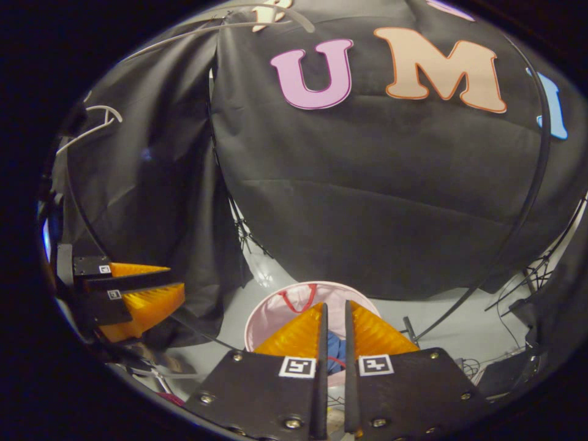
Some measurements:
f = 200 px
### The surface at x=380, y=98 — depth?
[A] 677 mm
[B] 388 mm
[B] 388 mm

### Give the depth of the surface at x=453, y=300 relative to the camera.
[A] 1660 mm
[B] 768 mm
[B] 768 mm

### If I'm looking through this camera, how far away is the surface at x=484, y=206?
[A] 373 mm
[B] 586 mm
[A] 373 mm

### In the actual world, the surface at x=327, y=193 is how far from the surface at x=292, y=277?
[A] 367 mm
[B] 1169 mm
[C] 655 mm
[C] 655 mm

